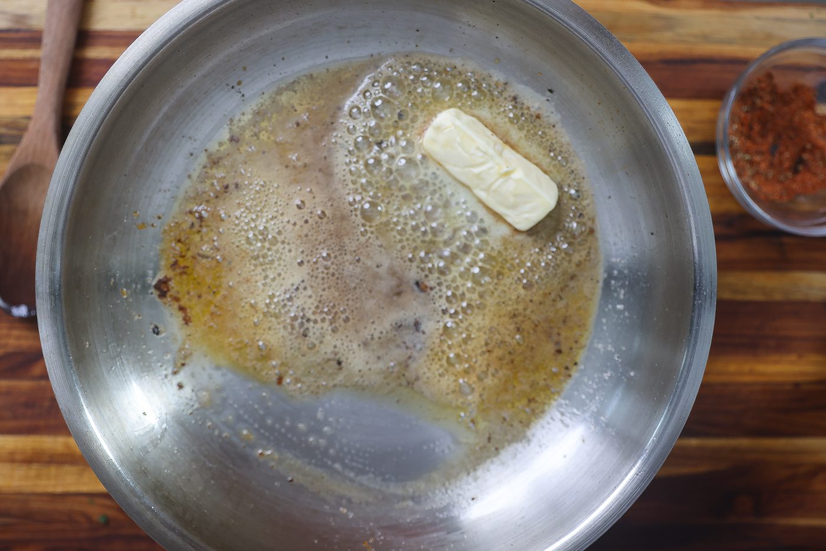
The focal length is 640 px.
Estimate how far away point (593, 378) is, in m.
0.267
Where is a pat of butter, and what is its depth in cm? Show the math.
Location: (489, 168)
Edge pixels: (433, 121), (546, 214)
Size in the image = sqrt((546 - 433)^2 + (214 - 121)^2) = 146 px
Real size: about 5.8 cm
Depth = focal length * real size / size in the image = 640 * 5.8 / 146 = 25.4 cm
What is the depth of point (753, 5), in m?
0.261
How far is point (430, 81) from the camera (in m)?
0.267
